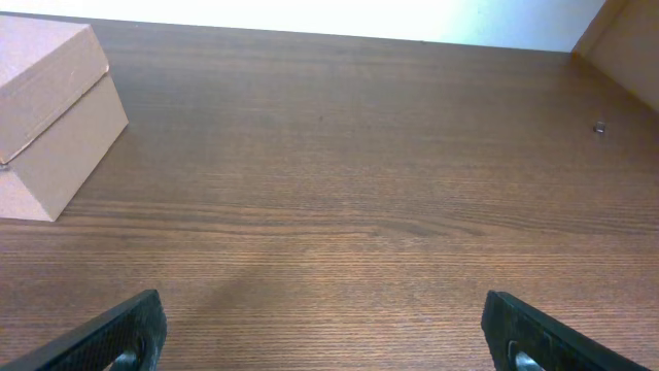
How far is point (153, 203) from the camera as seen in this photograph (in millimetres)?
280

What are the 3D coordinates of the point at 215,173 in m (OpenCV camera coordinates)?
(-0.104, -0.010, 0.314)

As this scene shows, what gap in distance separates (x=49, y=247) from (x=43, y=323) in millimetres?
60

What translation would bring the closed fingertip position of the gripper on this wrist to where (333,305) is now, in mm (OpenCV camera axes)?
(5, 50, 140)

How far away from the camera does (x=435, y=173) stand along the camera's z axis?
0.346m

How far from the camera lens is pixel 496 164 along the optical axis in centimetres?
36.8

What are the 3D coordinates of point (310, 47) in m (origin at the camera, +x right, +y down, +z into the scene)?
(-0.026, -0.217, 0.530)

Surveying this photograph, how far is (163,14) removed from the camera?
0.533 m

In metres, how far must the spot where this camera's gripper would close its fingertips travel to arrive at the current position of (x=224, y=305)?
0.156

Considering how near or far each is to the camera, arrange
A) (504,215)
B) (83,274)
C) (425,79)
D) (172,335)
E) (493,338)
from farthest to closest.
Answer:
1. (425,79)
2. (504,215)
3. (83,274)
4. (172,335)
5. (493,338)

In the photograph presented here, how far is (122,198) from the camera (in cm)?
28.1

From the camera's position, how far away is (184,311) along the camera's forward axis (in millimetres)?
220

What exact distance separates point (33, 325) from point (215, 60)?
37.3 centimetres

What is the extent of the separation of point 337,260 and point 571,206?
252 mm

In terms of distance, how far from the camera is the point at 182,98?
1.297ft

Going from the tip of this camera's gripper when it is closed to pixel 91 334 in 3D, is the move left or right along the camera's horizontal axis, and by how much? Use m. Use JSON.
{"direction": "left", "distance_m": 0.047}

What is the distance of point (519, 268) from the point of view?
0.273 m

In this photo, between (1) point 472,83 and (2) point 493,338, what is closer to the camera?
(2) point 493,338

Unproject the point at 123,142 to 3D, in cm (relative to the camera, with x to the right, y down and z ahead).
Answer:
(-20.3, -4.2, 33.1)

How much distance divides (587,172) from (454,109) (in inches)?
6.54

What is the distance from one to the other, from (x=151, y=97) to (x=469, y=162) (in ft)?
1.216

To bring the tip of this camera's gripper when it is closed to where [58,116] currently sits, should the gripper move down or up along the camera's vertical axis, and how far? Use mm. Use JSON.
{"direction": "up", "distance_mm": 86}

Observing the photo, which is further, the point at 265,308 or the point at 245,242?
the point at 245,242

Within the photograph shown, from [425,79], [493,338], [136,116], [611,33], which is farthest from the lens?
[611,33]

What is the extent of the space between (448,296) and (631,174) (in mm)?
308

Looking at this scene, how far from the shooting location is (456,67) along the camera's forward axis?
537mm

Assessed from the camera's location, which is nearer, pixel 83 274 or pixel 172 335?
pixel 172 335
